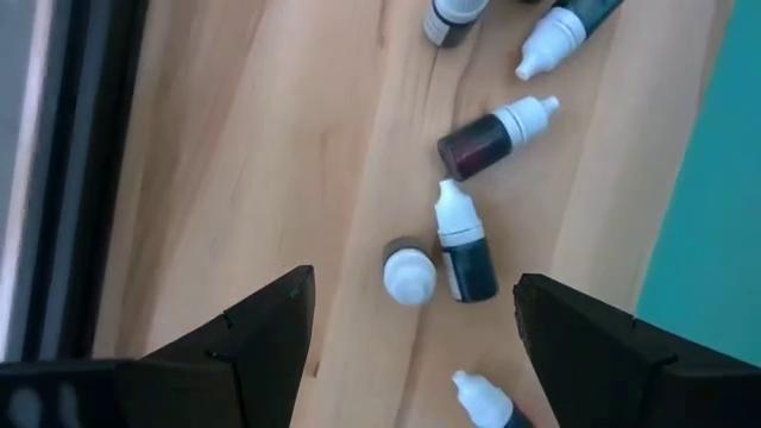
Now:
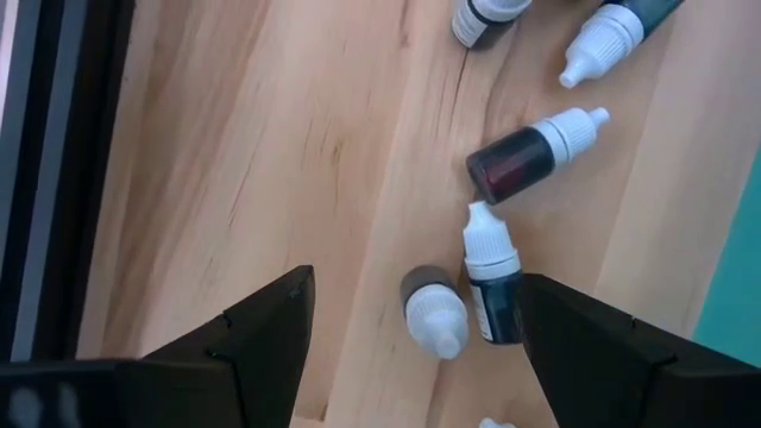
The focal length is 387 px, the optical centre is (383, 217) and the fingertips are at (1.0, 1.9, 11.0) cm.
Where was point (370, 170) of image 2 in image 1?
[353, 155]
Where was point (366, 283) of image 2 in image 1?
[351, 254]
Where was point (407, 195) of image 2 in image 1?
[386, 175]
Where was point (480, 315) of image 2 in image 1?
[450, 277]
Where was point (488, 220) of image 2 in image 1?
[456, 195]
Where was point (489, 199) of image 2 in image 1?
[456, 176]
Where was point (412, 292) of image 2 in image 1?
[390, 257]
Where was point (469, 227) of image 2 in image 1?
[439, 202]
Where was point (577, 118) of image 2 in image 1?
[531, 106]
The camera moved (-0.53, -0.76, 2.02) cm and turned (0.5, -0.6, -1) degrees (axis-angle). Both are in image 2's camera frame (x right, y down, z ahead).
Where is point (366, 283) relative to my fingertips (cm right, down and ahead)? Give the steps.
Match in image 1: (351, 254)
Lens distortion: small
With the camera's turn undone = (351, 254) rotated by (-0.5, 0.6, 1) degrees = (354, 257)
Shift in y = 257 - 283 = -26 px
Pixels from centre = 257 - 217 = 40 px
Depth = (focal length * move down - pixels from centre * move ahead) / shift = (387 * (-0.76) - 40 * 2.02) / (-26) = (-294.12 - 80.8) / (-26) = -374.92 / (-26) = 14.4 cm
Right of the camera = (x - centre x) * depth / focal length = (366 - 383) * 14.4 / 387 = -0.6 cm
Down from the camera = (y - centre y) * depth / focal length = (283 - 217) * 14.4 / 387 = 2.5 cm
Offset = (right, down, depth) - fingertips = (-0.6, 2.5, 14.4) - (1.0, 1.9, 11.0) = (-1.6, 0.6, 3.4) cm
Between the fingers? no
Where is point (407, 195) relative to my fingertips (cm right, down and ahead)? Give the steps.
Match in image 1: (386, 175)
Lens distortion: small
With the camera's turn undone = (386, 175) rotated by (-0.5, 0.6, 1) degrees = (391, 179)
Shift in x = 391 - 407 = -16 px
Pixels from centre = 391 - 383 = 8 px
Depth = (focal length * move right - pixels from centre * move ahead) / shift = (387 * (-0.53) - 8 * 2.02) / (-16) = (-205.11 - 16.16) / (-16) = -221.27 / (-16) = 13.8 cm
Right of the camera = (x - centre x) * depth / focal length = (407 - 383) * 13.8 / 387 = 0.9 cm
Down from the camera = (y - centre y) * depth / focal length = (195 - 217) * 13.8 / 387 = -0.8 cm
Offset = (right, down, depth) - fingertips = (0.9, -0.8, 13.8) - (1.0, 1.9, 11.0) = (-0.1, -2.7, 2.8) cm
Between the fingers? no
